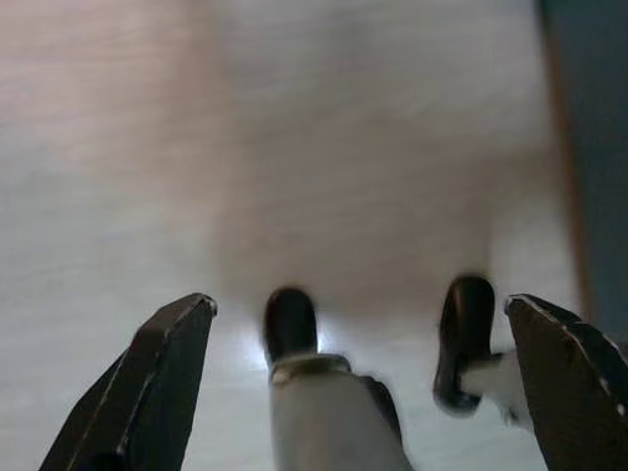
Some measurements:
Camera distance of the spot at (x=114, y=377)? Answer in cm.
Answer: Approx. 7.9 centimeters
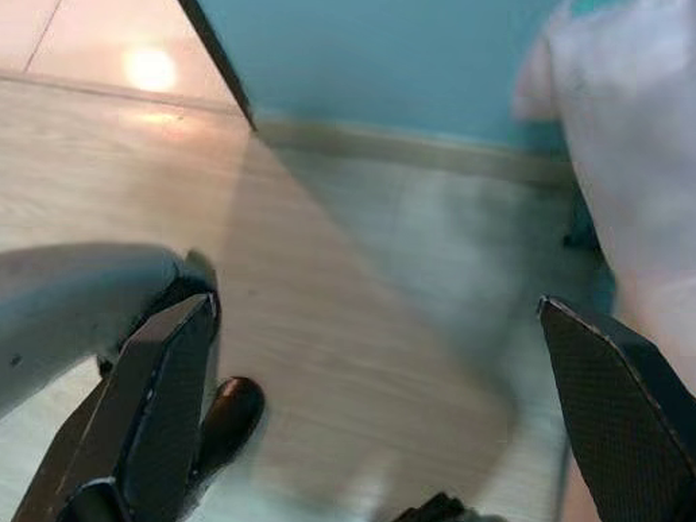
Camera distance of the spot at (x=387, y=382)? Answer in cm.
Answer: Approx. 66.3 centimeters
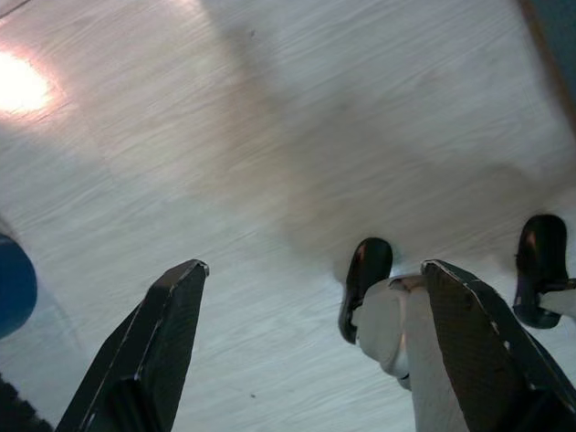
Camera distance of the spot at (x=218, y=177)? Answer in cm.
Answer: Approx. 62.7 centimeters
